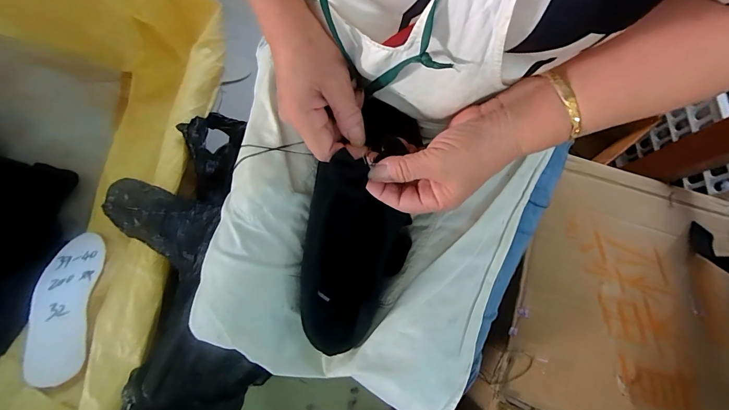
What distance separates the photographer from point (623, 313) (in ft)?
1.57

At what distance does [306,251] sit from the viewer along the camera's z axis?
363 millimetres

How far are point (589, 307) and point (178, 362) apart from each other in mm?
520

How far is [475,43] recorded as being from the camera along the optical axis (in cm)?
20.8

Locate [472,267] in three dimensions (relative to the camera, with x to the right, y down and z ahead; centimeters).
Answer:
(10.4, 6.1, 35.3)

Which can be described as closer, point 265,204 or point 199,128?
point 265,204

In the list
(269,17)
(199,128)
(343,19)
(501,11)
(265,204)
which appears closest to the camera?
(501,11)

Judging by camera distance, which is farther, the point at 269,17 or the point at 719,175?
the point at 719,175

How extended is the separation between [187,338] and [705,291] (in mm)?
664

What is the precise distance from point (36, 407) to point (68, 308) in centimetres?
15.0

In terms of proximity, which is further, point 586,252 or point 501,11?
point 586,252

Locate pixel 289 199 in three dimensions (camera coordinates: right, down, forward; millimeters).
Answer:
(-76, -6, 367)

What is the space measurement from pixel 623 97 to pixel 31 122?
3.822 feet

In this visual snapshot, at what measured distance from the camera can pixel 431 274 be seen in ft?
1.15

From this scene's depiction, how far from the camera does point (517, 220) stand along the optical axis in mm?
364

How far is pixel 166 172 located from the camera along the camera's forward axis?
1.820 ft

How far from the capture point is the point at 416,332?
33.8cm

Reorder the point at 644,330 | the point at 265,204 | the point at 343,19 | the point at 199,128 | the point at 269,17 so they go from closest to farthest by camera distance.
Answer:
the point at 343,19, the point at 269,17, the point at 265,204, the point at 644,330, the point at 199,128

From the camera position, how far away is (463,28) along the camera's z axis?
20.1 cm

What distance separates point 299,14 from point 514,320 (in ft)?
1.49

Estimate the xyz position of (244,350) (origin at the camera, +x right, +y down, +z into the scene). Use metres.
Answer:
(-0.119, 0.144, 0.362)

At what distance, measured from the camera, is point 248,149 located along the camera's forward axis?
1.266 feet

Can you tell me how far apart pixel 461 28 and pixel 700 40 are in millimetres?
161
